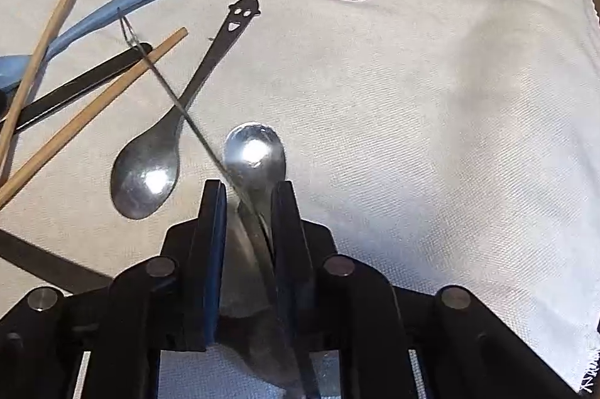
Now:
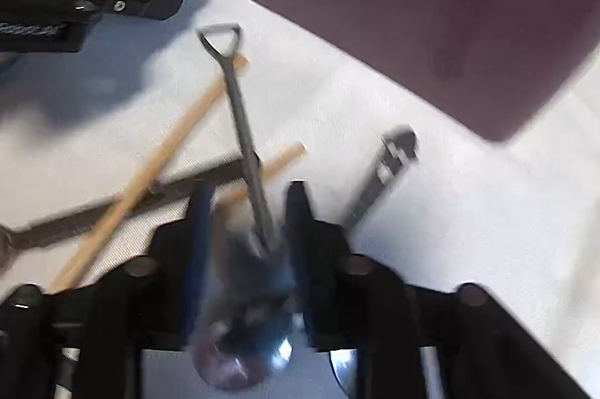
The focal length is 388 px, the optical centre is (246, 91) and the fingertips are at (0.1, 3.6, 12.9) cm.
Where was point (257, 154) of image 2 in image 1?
[147, 43]
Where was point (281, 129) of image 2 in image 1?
[165, 22]
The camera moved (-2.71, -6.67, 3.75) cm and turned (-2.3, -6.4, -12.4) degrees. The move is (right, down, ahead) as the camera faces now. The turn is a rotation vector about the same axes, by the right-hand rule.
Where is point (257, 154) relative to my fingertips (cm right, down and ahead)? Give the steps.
In image 1: (147, 43)
Lens distortion: small
Corrected for the turn = (147, 43) rotated by (2.3, 6.4, 12.4) degrees = (205, 13)
Disparity in y = 13 − 154 = -141 px
Pixels from centre = 13 − 91 = -78 px
Depth = (focal length × move down − pixels from centre × move ahead) ÷ disparity = (388 × (-6.67) − (-78) × 3.75) ÷ (-141) = (-2587.96 − (-292.5)) ÷ (-141) = -2295.46 ÷ (-141) = 16.3 cm
Right of the camera = (x − centre x) × depth ÷ focal length = (257 − 246) × 16.3 ÷ 388 = 0.5 cm
Down from the camera = (y − centre y) × depth ÷ focal length = (154 − 91) × 16.3 ÷ 388 = 2.6 cm
From the fingertips = (right, down, depth) − fingertips = (0.5, 2.6, 16.3) − (0.1, 3.6, 12.9) = (0.4, -1.0, 3.4) cm
Between the fingers? no
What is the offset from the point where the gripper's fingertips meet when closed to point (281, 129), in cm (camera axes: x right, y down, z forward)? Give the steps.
In image 1: (165, 22)
Lens distortion: small
Corrected for the turn = (165, 22) rotated by (2.3, 6.4, 12.4) degrees = (227, -4)
Disparity in y = -4 − 129 = -133 px
Pixels from centre = -4 − 91 = -95 px
Depth = (focal length × move down − pixels from centre × move ahead) ÷ disparity = (388 × (-6.67) − (-95) × 3.75) ÷ (-133) = (-2587.96 − (-356.25)) ÷ (-133) = -2231.71 ÷ (-133) = 16.8 cm
Right of the camera = (x − centre x) × depth ÷ focal length = (281 − 246) × 16.8 ÷ 388 = 1.5 cm
Down from the camera = (y − centre y) × depth ÷ focal length = (129 − 91) × 16.8 ÷ 388 = 1.6 cm
From the fingertips = (right, down, depth) − fingertips = (1.5, 1.6, 16.8) − (0.1, 3.6, 12.9) = (1.4, -2.0, 3.9) cm
Between the fingers? no
